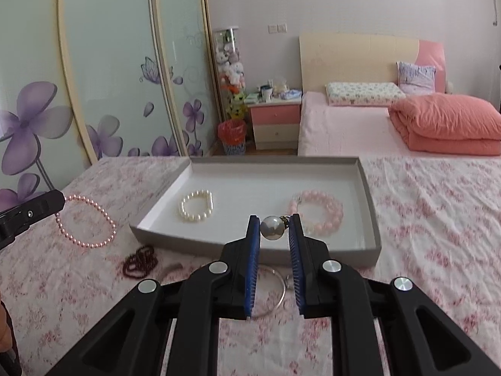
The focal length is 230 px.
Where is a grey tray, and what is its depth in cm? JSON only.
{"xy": [168, 240], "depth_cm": 26.4}
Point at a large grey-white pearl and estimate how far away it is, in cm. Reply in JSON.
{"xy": [273, 227], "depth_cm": 12.1}
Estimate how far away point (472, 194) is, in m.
0.300
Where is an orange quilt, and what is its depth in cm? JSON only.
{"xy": [449, 126], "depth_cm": 91.1}
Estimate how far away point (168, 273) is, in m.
0.246
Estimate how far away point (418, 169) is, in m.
0.390
